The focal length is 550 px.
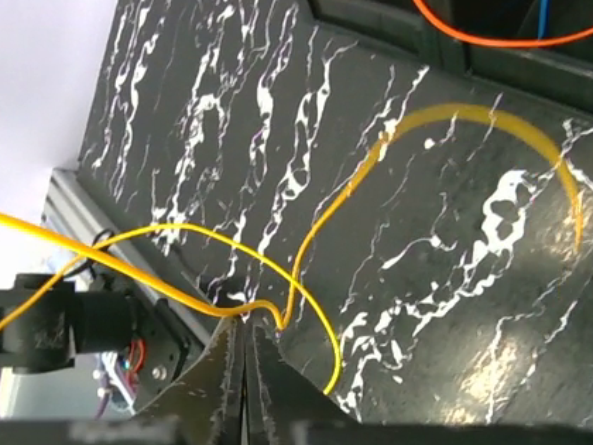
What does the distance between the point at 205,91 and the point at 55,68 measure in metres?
0.305

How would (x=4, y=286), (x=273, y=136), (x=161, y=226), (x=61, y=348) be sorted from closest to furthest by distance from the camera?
(x=273, y=136), (x=61, y=348), (x=161, y=226), (x=4, y=286)

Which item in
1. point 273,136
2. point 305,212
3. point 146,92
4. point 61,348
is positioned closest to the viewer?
point 305,212

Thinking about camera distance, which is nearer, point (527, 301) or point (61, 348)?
point (527, 301)

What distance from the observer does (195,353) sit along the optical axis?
18.81 inches

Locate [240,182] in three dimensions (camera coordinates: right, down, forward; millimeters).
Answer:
(-47, -32, 457)

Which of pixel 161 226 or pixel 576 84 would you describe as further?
pixel 161 226

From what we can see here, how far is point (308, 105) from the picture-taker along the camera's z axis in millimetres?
409

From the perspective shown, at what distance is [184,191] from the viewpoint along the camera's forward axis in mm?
516

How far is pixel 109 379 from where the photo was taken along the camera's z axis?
23.35 inches

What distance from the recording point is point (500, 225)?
0.300 metres

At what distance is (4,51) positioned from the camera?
2.134 feet

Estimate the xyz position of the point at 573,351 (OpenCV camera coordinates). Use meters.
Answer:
(0.131, 0.061, 0.269)

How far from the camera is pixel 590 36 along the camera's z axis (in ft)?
0.891

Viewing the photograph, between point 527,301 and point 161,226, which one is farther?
point 161,226

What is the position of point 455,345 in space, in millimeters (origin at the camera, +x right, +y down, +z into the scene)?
(88, 69, 312)

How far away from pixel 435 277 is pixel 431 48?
0.124 m

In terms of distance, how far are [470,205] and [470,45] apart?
8.6cm

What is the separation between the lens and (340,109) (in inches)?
15.20

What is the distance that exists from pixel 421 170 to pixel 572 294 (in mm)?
109

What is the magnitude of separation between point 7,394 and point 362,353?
0.734m

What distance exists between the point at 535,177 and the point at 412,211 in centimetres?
7.3

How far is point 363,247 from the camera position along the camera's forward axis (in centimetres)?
36.3
